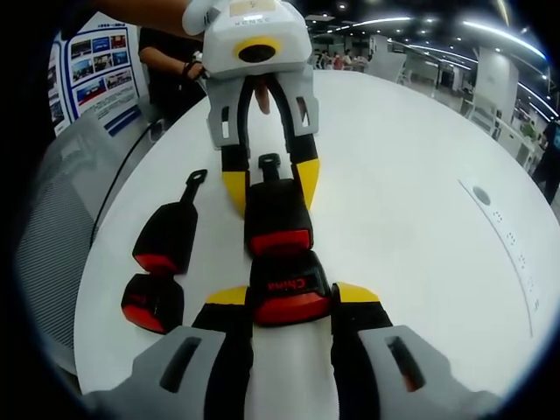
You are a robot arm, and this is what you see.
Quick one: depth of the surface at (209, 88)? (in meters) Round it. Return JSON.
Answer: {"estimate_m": 0.12}
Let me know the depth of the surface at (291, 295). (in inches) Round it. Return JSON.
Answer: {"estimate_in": 4}
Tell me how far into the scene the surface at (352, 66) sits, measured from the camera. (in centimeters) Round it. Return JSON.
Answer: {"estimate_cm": 327}
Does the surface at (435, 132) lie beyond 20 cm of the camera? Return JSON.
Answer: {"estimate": true}
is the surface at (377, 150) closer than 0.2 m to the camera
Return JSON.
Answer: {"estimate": false}
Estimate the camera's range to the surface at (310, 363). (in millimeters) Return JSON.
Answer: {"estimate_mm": 87}
